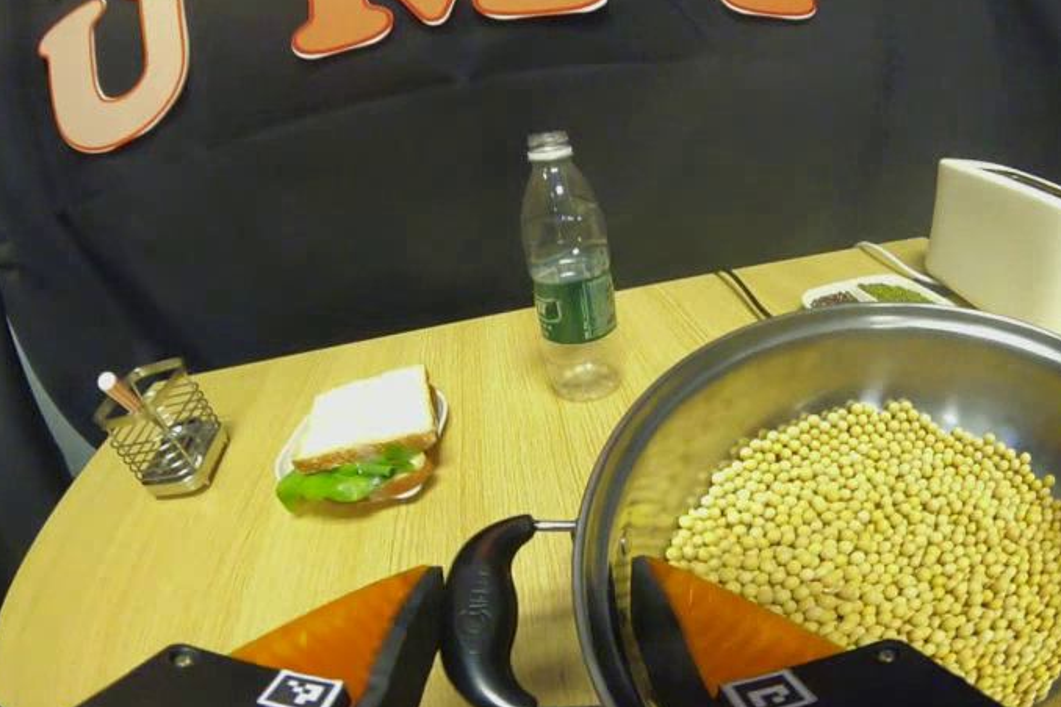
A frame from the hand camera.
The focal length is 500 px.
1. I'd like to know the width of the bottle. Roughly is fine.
6 cm
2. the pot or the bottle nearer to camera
The pot
